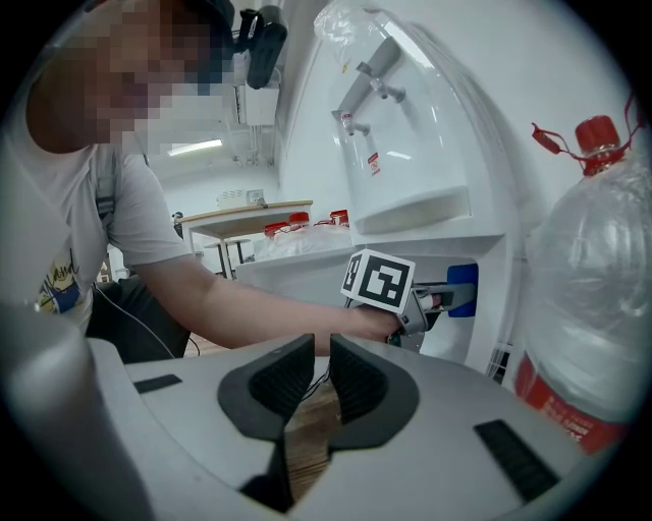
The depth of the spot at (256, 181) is 286.0 centimetres.
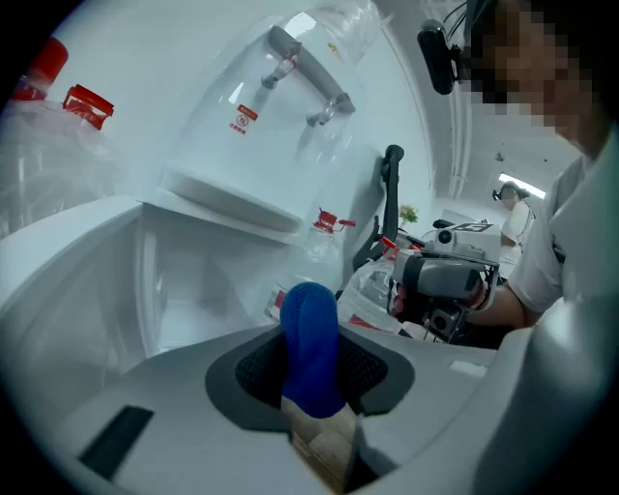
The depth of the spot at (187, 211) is 15.8 centimetres.
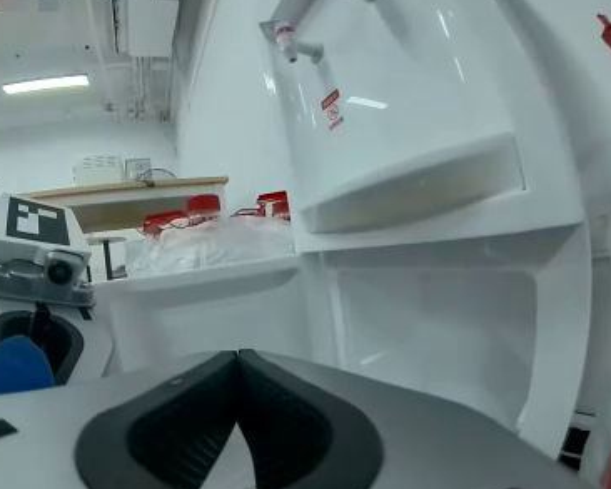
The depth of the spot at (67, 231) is 14.3 centimetres.
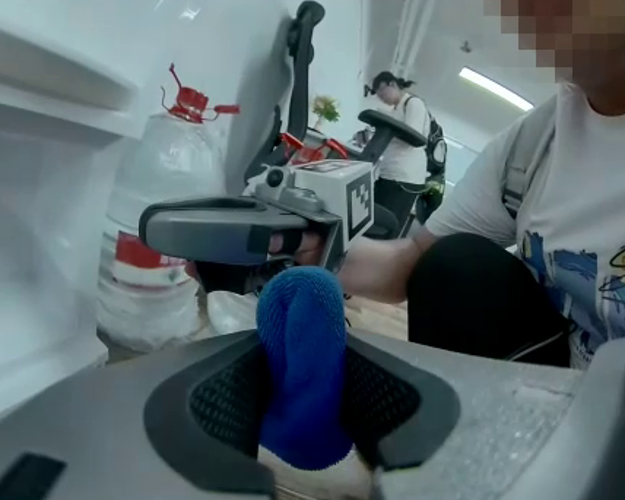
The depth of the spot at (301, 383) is 8.9 centimetres.
